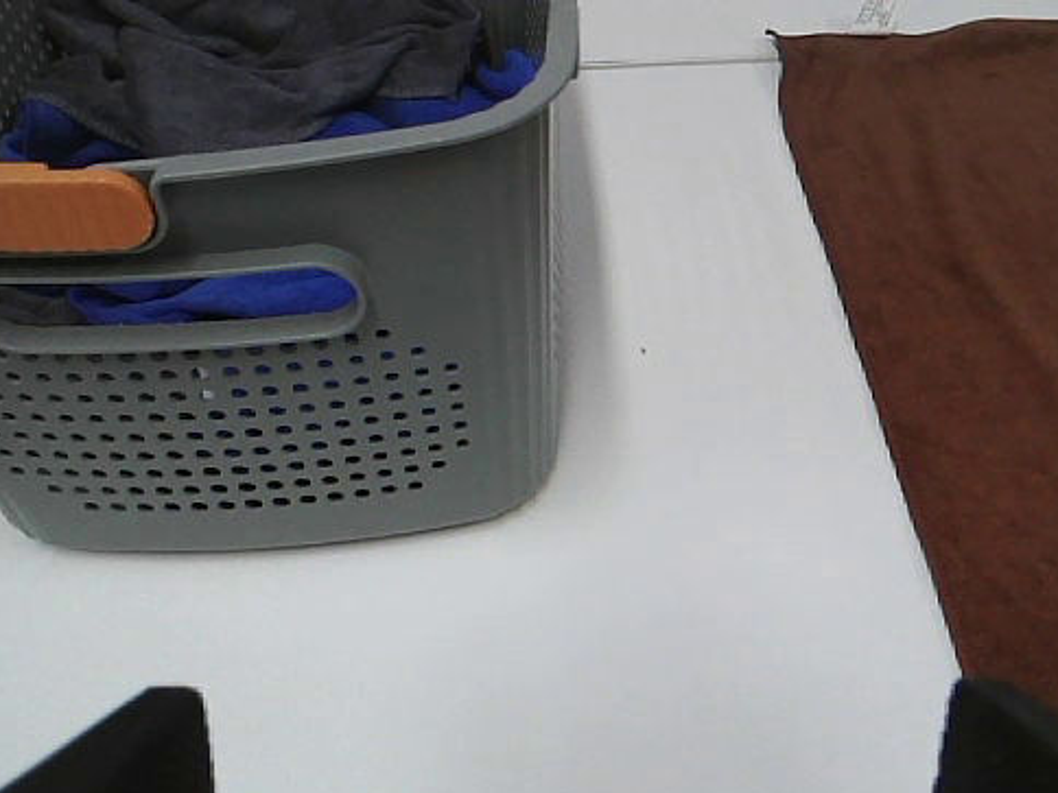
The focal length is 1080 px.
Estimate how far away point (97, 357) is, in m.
0.36
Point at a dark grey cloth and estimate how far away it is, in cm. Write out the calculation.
Position in the image: (167, 77)
Opposite edges: (44, 77), (462, 77)
Size in pixels = 462 - 44 = 418 px
True size: about 20.3 cm
Depth = focal length * true size / size in pixels = 1080 * 20.3 / 418 = 52.4 cm
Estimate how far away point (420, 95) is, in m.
0.56
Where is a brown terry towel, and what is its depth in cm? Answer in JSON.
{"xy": [1041, 195], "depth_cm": 59.4}
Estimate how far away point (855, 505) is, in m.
0.46
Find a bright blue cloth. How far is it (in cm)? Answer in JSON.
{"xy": [44, 136], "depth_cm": 50.5}
